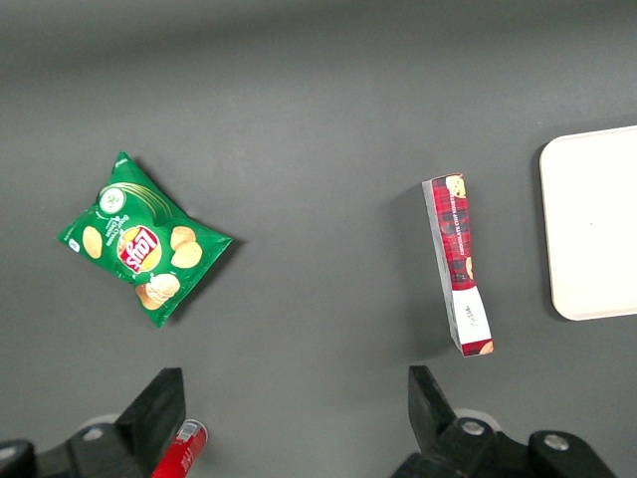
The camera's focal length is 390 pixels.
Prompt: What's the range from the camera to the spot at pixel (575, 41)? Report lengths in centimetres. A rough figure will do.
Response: 54 cm

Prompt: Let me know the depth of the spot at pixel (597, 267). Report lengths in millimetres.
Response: 559 mm

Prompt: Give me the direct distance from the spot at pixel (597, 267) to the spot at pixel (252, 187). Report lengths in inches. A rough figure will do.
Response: 20 in

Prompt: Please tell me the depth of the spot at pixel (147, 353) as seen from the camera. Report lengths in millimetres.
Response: 608 mm

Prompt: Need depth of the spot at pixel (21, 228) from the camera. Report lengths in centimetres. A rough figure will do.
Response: 60 cm

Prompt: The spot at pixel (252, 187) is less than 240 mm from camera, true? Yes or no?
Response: No

